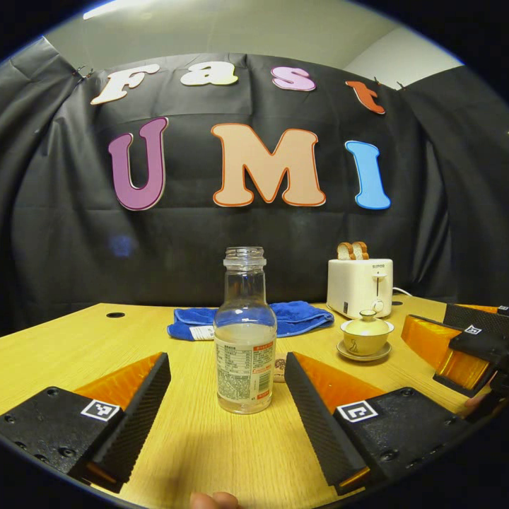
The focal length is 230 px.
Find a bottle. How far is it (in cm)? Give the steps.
Position in the image: (244, 319)
Endpoints: (214, 330), (276, 330)
Size in pixels = 276 - 214 = 62 px
True size ≈ 5.3 cm
Depth = focal length * true size / size in pixels = 230 * 5.3 / 62 = 19.7 cm
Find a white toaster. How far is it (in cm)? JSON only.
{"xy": [360, 278], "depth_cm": 46.2}
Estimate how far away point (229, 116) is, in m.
0.577
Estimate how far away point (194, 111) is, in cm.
57.4
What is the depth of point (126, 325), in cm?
48.3
